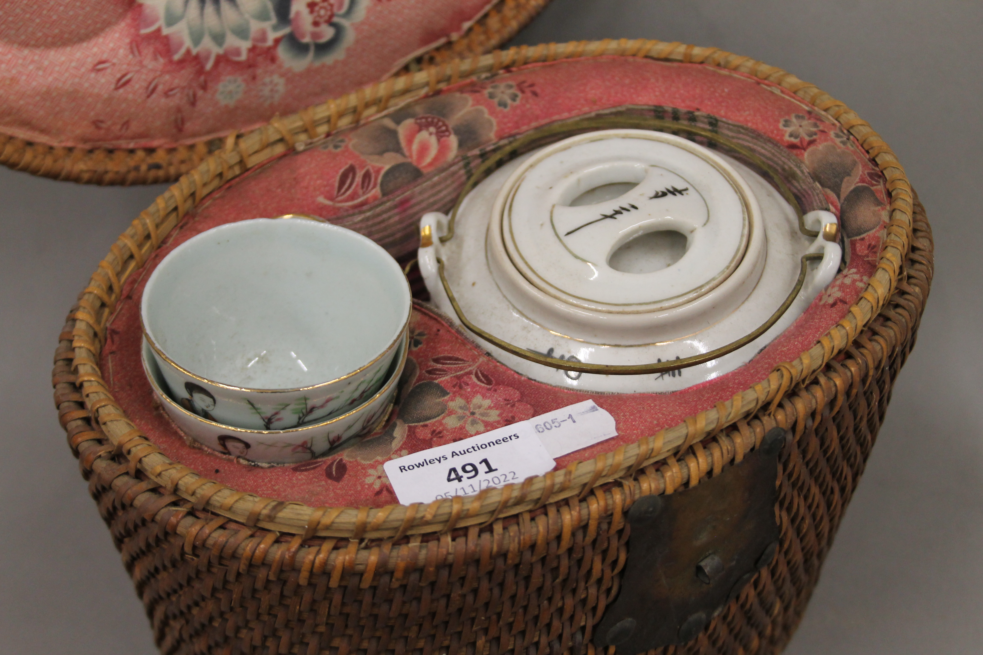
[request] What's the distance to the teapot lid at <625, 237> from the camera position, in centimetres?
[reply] The depth is 40.2 cm.
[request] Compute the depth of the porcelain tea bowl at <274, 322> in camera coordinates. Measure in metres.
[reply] About 0.415 m from the camera.
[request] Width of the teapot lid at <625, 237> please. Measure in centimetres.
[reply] Roughly 7.1 cm.
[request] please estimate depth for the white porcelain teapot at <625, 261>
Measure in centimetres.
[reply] Looks like 40.8 cm.
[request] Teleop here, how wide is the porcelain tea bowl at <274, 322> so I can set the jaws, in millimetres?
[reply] About 69 mm.
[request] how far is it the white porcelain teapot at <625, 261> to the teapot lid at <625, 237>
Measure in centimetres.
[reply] ~0.9 cm
